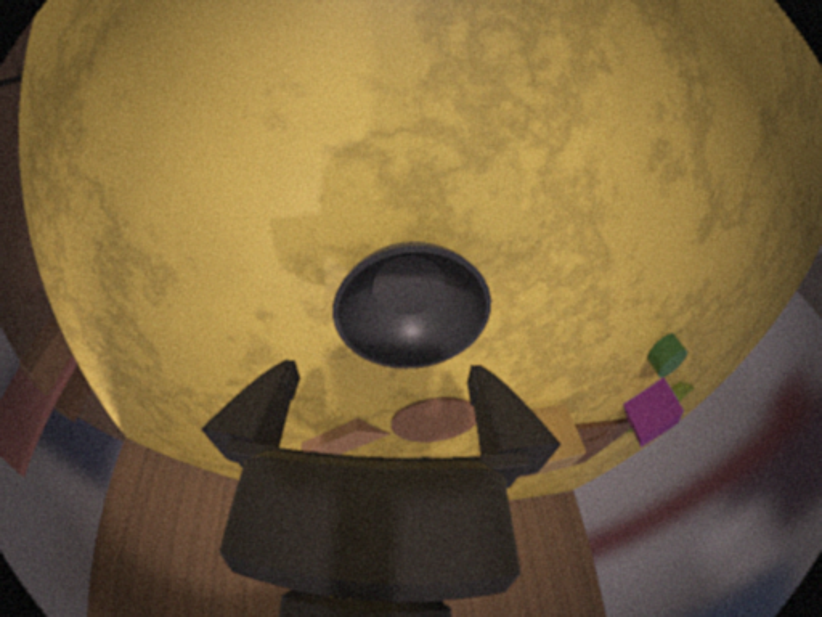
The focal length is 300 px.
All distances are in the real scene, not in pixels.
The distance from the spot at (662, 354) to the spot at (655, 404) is 11.8cm.
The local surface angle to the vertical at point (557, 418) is 0°.
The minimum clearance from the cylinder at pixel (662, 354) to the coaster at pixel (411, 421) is 20.6cm.
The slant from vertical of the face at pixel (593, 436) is 88°.
